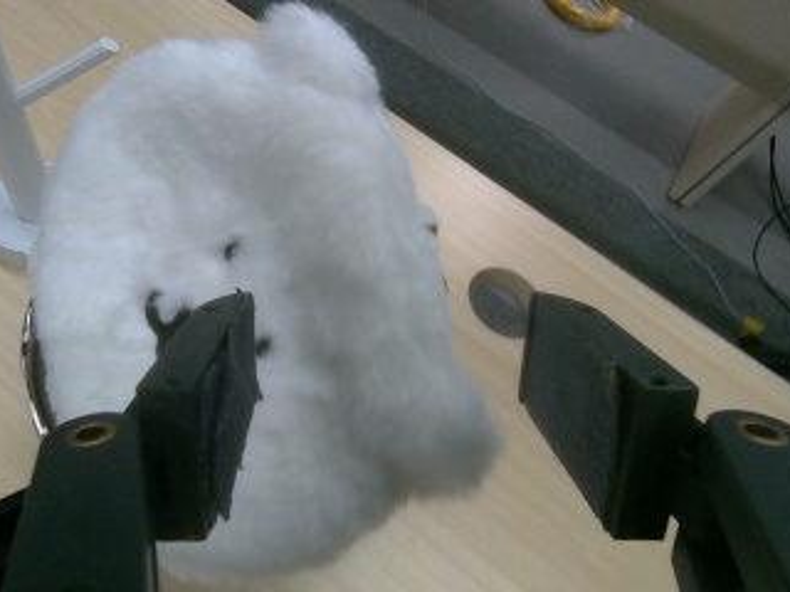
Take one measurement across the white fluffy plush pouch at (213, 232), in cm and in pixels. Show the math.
Real size ≈ 14.2 cm
Edges: (153, 49), (320, 560)
Apparent size = √((320 − 153)² + (560 − 49)²) = 538 px
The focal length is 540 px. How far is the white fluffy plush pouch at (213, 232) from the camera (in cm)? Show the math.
Depth = focal length × real size ÷ apparent size = 540 × 14.2 ÷ 538 = 14.3 cm
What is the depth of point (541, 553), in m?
0.255
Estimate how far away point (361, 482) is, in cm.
12.3
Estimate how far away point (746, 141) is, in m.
1.253
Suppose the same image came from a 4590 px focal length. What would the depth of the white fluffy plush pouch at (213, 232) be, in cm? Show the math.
Depth = focal length × real size ÷ apparent size = 4590 × 14.2 ÷ 538 = 121.1 cm
